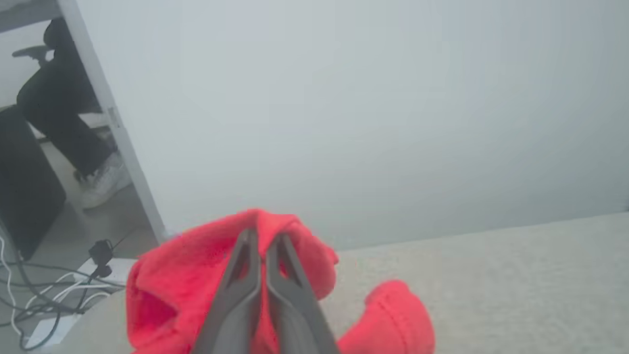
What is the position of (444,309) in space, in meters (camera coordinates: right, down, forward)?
(0.100, 0.103, 0.270)

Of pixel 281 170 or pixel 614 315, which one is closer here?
pixel 614 315

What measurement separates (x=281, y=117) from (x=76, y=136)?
1.015 metres

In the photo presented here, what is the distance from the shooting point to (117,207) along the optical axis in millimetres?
1226

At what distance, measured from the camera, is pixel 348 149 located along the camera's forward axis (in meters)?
0.567

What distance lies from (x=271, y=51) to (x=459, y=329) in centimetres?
39.4

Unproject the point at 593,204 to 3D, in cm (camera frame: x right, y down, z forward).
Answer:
(51.1, 5.1, 66.9)

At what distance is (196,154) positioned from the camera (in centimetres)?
54.4

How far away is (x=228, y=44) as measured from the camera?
0.452m

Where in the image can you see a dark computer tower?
[6,178]

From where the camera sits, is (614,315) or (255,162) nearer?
(614,315)

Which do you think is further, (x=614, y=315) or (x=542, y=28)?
(x=542, y=28)

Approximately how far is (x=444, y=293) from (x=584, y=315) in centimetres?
9.2

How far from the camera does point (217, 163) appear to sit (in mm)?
558

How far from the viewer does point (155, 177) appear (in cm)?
56.2

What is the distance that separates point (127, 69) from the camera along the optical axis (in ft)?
1.500

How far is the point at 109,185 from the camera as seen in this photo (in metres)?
1.295

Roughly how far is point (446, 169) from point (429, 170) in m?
0.028
